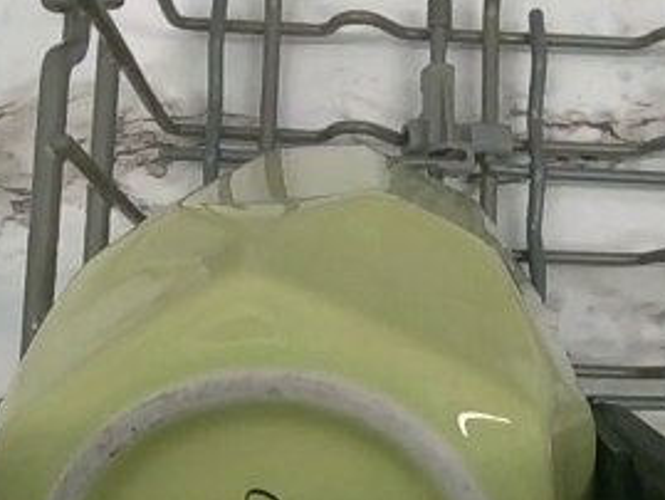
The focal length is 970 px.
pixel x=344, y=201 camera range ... 12.2 cm.
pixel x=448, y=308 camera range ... 10.8 cm.
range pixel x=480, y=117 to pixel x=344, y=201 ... 14.7 cm.
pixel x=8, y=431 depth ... 10.2 cm.
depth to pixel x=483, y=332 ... 10.8 cm.
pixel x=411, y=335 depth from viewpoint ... 10.1 cm.
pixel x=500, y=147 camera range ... 25.1 cm.
